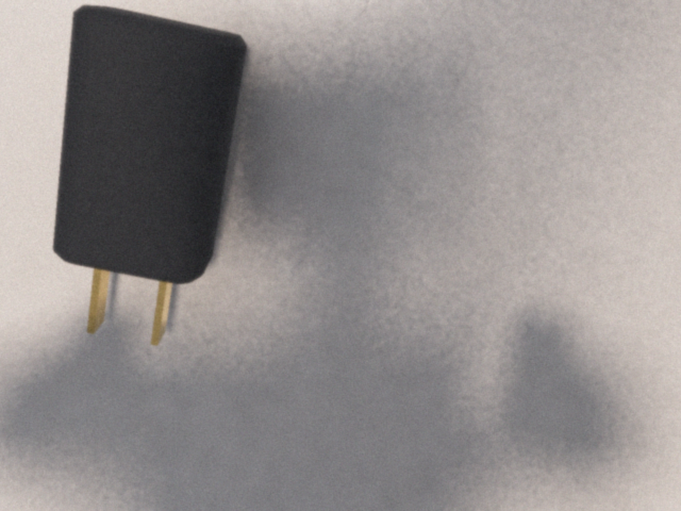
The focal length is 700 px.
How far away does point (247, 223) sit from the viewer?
146mm

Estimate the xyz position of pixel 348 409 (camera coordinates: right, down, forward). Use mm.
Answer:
(2, 35, 161)

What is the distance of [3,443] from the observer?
0.163 metres

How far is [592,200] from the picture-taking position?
0.479ft

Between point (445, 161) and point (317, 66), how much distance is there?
3.2 centimetres

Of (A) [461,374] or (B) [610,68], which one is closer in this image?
(B) [610,68]

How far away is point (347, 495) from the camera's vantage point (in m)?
0.168

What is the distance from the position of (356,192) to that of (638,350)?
0.239ft

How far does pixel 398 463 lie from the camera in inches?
6.52

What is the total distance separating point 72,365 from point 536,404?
0.346 ft

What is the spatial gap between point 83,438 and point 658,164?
140 mm

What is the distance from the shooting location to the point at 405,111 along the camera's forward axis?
140 millimetres

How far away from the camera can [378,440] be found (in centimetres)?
16.4

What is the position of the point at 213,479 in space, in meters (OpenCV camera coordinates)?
(-0.030, 0.053, 0.167)

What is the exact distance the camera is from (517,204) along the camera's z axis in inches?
5.75
